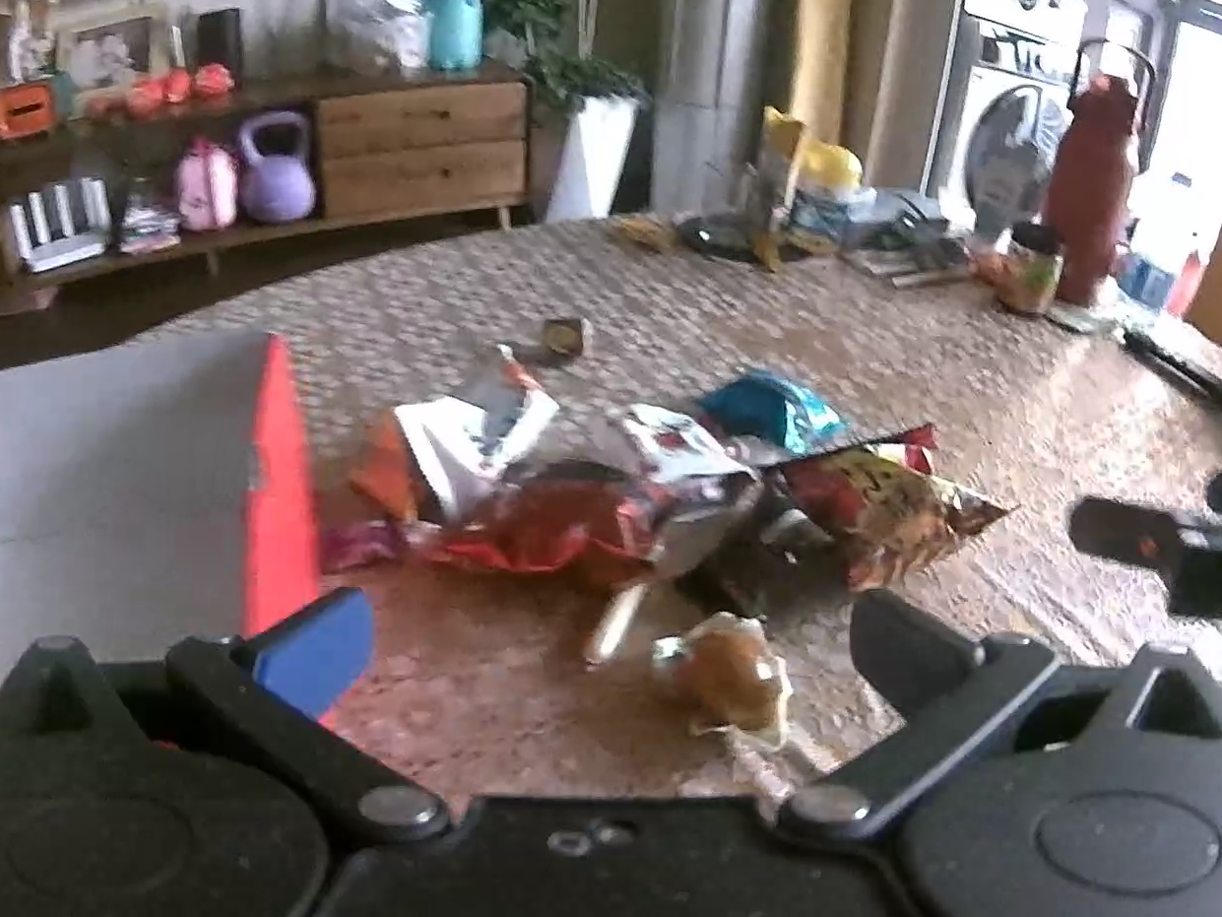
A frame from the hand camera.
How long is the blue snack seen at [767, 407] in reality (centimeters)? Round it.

9 centimeters.

